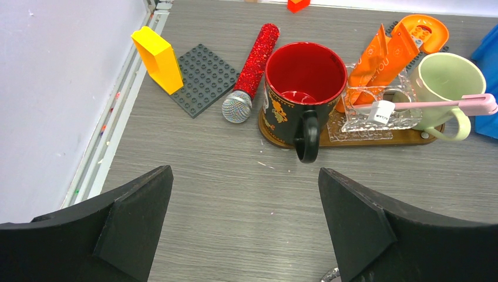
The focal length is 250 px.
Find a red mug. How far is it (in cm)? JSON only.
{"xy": [305, 70], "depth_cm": 38.1}
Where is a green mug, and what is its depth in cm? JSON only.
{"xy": [447, 77], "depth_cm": 38.1}
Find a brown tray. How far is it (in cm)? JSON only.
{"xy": [407, 137], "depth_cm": 40.2}
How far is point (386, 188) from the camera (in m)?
0.391
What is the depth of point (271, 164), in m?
0.411
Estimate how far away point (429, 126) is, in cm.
38.2
